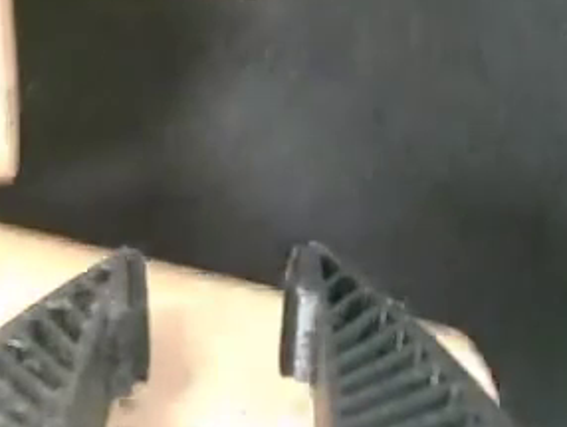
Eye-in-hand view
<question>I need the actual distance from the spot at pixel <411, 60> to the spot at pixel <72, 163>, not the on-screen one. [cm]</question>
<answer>approximately 7.2 centimetres</answer>
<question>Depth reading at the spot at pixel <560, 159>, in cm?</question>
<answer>approximately 18.4 centimetres</answer>
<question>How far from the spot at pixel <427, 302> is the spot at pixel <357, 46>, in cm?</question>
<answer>approximately 5.4 centimetres</answer>
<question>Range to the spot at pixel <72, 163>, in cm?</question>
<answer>approximately 18.0 centimetres</answer>
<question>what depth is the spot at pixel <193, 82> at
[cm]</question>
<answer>approximately 18.1 centimetres</answer>
